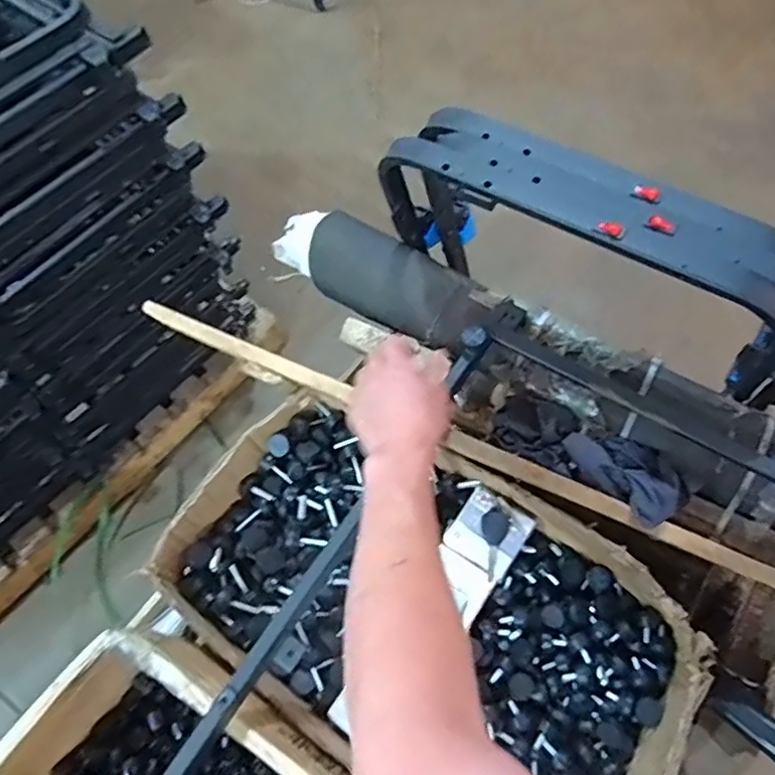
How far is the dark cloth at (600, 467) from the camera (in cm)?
69.0
